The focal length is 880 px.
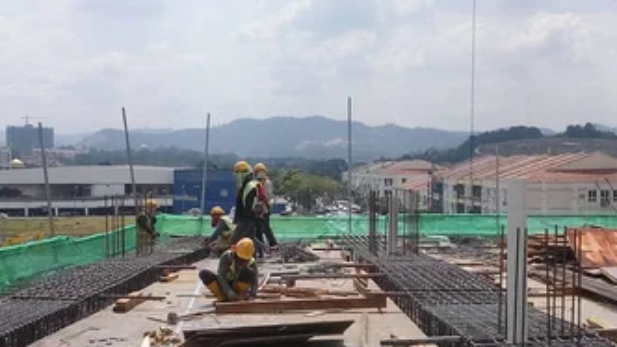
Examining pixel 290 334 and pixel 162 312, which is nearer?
pixel 290 334

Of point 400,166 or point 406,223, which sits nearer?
point 406,223

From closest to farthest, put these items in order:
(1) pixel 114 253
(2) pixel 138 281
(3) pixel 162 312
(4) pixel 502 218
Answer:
(3) pixel 162 312 < (2) pixel 138 281 < (1) pixel 114 253 < (4) pixel 502 218

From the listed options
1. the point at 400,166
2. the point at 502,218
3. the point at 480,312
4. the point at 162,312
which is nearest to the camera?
the point at 480,312

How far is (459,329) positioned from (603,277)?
5260mm

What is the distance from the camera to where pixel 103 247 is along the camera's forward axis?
16.8 m

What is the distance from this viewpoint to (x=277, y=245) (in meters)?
18.0

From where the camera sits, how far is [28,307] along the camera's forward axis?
32.3 ft

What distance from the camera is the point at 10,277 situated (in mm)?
12406

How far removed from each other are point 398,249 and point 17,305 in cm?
774

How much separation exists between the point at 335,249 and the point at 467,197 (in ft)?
46.0

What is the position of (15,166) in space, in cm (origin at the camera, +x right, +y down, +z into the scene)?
(-1941, -48, 5893)

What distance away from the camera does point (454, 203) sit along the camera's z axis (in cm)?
3453

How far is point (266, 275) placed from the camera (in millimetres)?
13533

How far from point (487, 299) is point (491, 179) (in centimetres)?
1916

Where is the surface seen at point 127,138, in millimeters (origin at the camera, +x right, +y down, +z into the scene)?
(-4807, -932, 23506)

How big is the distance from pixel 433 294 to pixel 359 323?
3.32 ft

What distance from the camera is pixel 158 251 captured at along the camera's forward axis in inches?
668

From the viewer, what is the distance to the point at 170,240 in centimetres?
1983

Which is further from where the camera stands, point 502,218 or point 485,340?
point 502,218

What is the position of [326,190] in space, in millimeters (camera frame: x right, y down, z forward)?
(1333, 1264, 65729)

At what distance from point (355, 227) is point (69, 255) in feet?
28.7

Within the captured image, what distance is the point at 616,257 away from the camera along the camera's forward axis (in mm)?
15188
